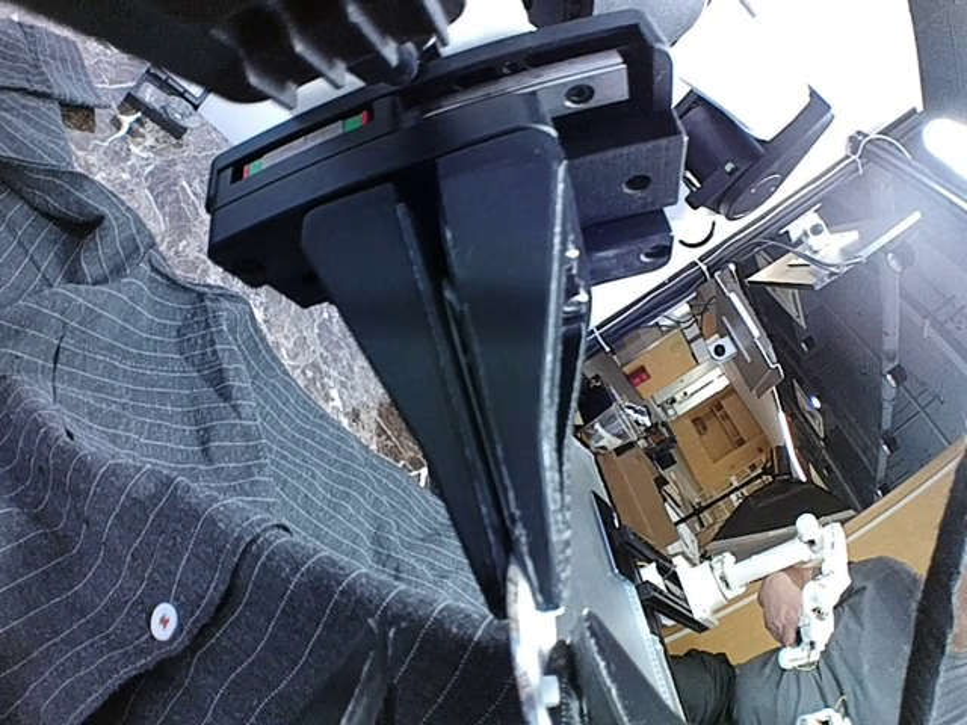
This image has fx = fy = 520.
- How far is the brooch at <537, 659> from where the fingertips are? Roughly is fine. Answer in a sentence.
- Measured at the fingertips, my distance to the brooch at <537, 659> is 2 centimeters.
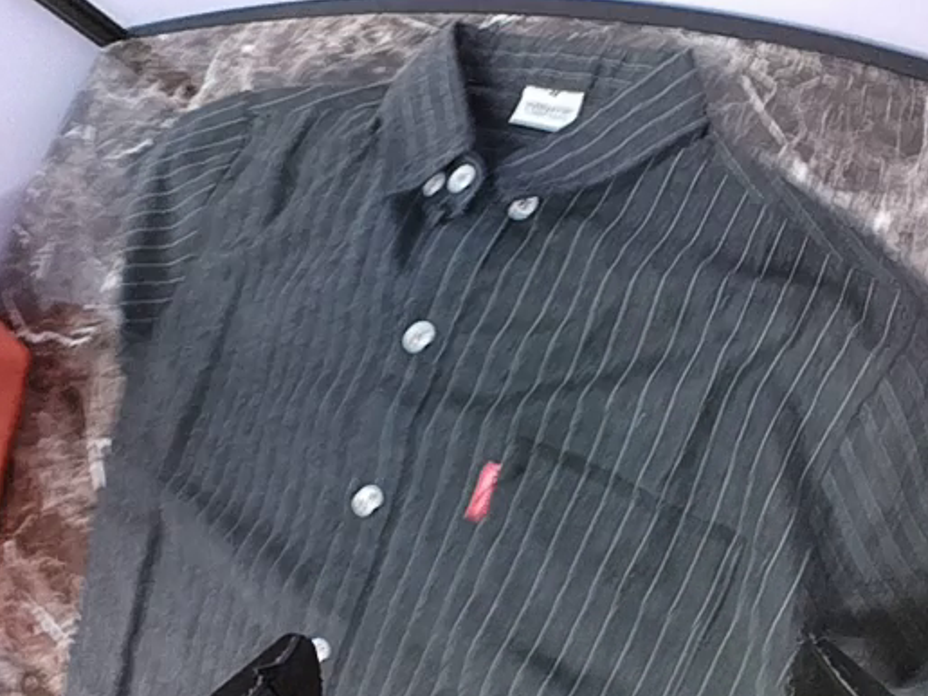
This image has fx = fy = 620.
- How far is the shirt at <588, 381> from where the fingertips are? Roughly is fine. Answer in a sentence.
- Measured at the fingertips, my distance to the shirt is 18 centimeters.
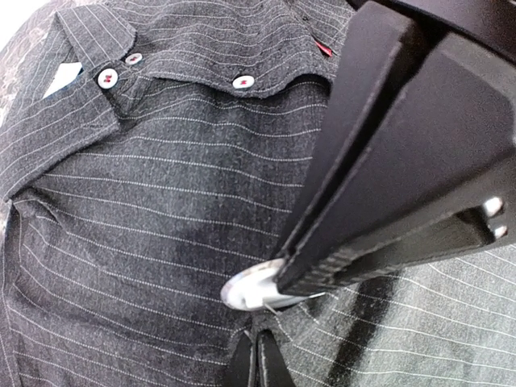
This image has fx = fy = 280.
- How far is the cloth at <145, 201> from where the fingertips are? Roughly is fine. Answer in a sentence.
- Measured at the fingertips, my distance to the cloth at <145, 201> is 8 centimeters.
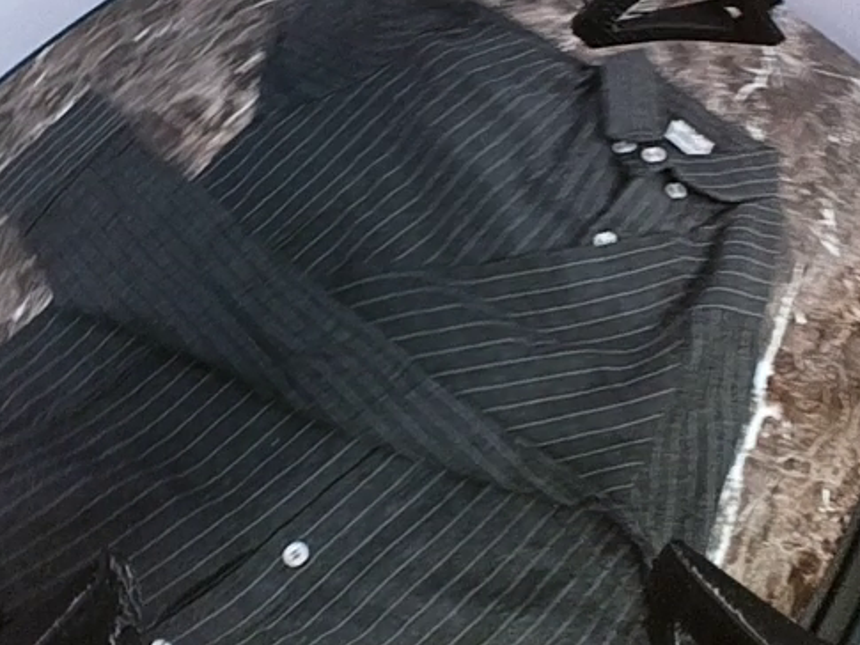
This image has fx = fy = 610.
- How far is the shirt at <415, 355> from where the fingertips are? Roughly is fine. Answer in a sentence.
- Measured at the fingertips, my distance to the shirt at <415, 355> is 23 centimeters.
